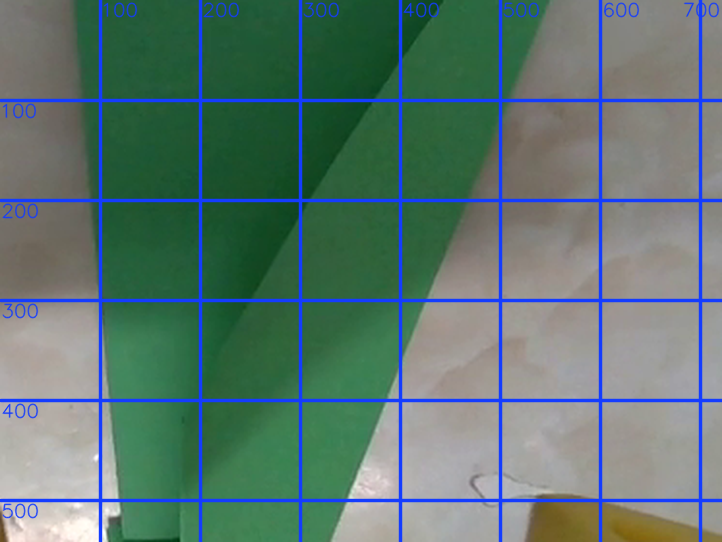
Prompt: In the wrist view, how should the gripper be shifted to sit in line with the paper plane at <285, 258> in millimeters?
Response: right: 3 mm, up: 22 mm

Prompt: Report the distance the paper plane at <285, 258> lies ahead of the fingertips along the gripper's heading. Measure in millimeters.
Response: 32 mm

